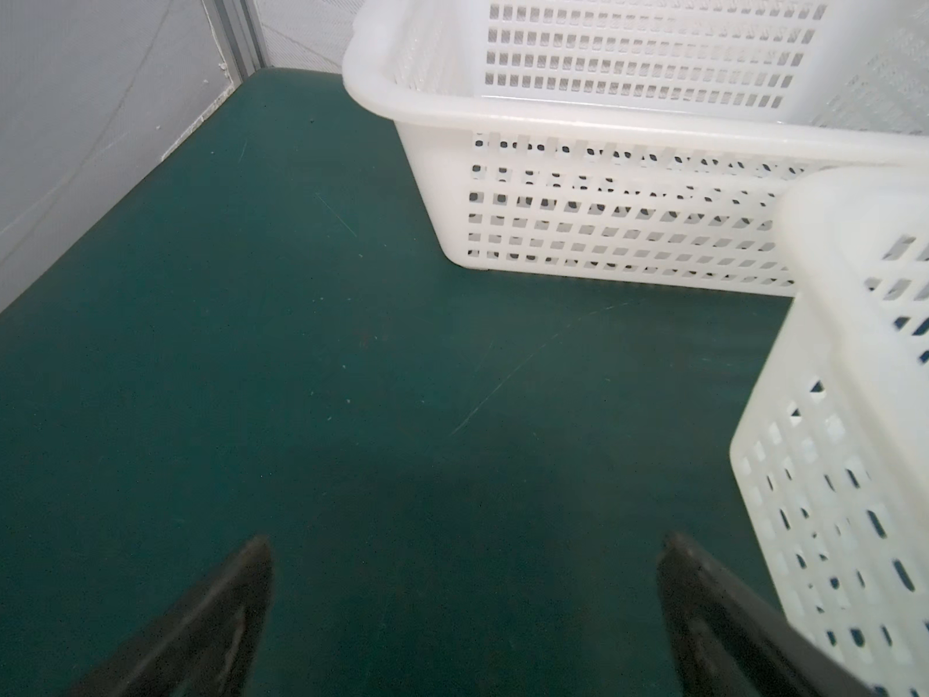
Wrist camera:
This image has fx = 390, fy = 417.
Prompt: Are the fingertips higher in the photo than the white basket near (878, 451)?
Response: No.

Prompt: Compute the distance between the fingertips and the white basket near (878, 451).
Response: It's 8.4 cm.

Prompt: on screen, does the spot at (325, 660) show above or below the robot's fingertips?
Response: In the photo, the spot at (325, 660) is below the robot's fingertips.

